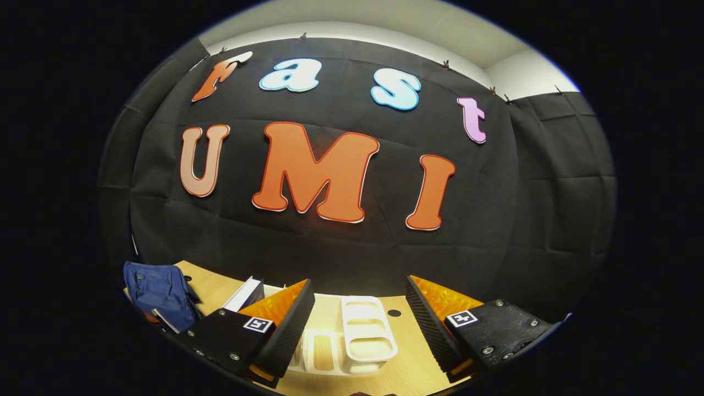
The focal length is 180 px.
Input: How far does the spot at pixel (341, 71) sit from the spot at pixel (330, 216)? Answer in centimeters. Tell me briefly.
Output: About 60.7 centimetres.
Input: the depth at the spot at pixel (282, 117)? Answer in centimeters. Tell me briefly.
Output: Around 48.4 centimetres.
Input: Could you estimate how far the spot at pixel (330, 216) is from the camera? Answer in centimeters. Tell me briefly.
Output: 55.8 centimetres, roughly.
